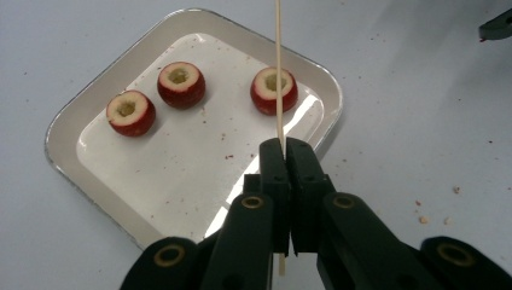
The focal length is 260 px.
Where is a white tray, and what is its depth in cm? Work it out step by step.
Position in the image: (162, 178)
Opposite edges: (103, 208), (260, 36)
Span in the image = sqrt((260 - 103)^2 + (208 - 36)^2) = 233 px
Physical span ≈ 15.0 cm
Depth = focal length * physical span / span in the image = 260 * 15.0 / 233 = 16.7 cm
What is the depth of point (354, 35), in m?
0.21
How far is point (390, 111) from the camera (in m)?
0.18
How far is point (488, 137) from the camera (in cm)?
16.6
